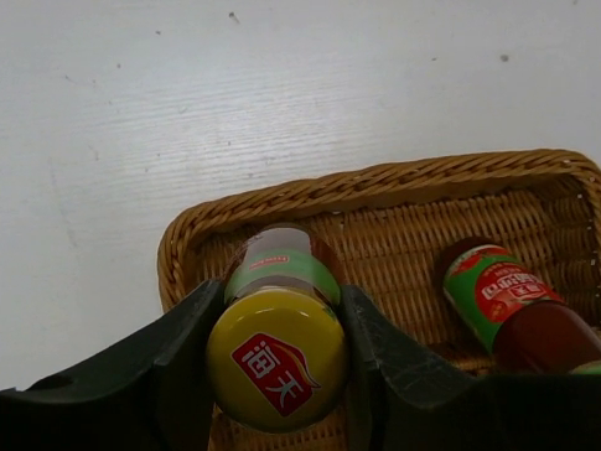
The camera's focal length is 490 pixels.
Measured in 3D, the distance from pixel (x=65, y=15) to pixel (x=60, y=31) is 1.2 centimeters.
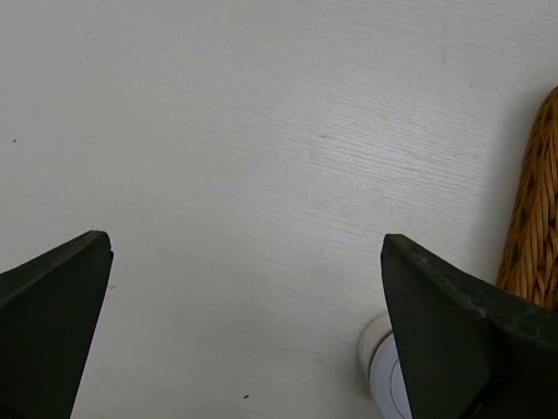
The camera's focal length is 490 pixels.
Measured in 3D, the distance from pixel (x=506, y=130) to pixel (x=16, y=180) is 37.8 centimeters.
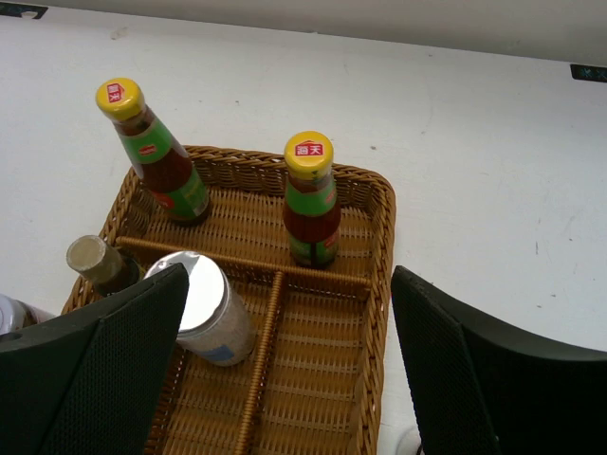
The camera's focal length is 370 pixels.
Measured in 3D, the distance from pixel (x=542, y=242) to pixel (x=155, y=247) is 42.4 centimeters.
